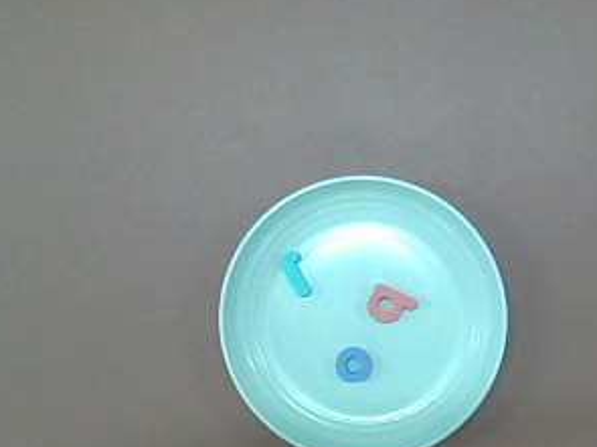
<question>Work out how far the blue plate @ x=363, y=294 is from the camera's viewpoint. (in cm) Format: JSON</question>
<answer>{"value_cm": 55.2}</answer>
<question>Teleop here, how wide is the blue plate @ x=363, y=294 so I can set the jaws (cm)? Format: JSON</question>
<answer>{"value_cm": 19.6}</answer>
